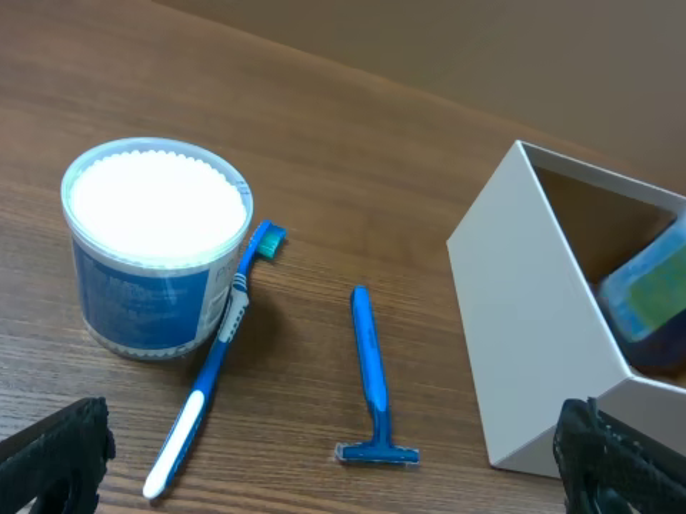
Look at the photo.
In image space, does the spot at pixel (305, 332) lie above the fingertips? yes
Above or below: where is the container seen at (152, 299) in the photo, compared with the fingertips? above
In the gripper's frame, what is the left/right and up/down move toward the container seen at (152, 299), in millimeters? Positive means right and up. (-77, -30)
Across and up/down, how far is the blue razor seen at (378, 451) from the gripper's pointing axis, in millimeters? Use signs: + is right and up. (22, -118)
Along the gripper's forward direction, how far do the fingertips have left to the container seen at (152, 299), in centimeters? 9.8
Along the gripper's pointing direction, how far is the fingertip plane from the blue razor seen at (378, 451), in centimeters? 9.6
